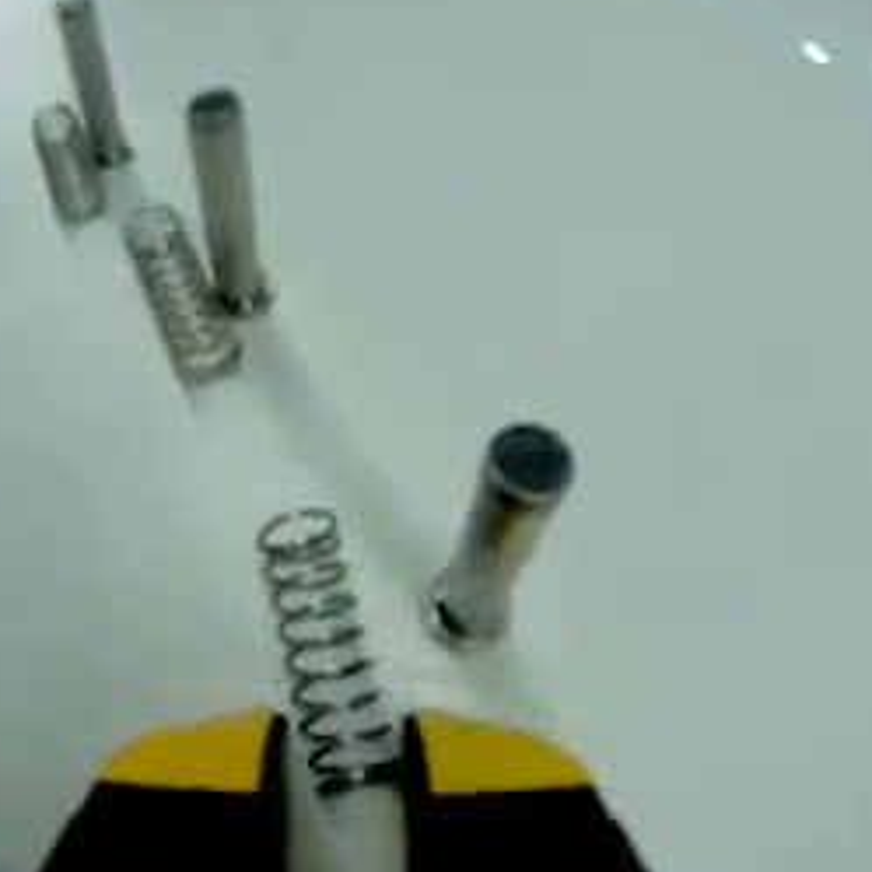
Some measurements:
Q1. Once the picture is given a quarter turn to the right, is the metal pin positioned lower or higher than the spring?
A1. lower

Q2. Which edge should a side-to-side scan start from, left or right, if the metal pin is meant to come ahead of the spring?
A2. right

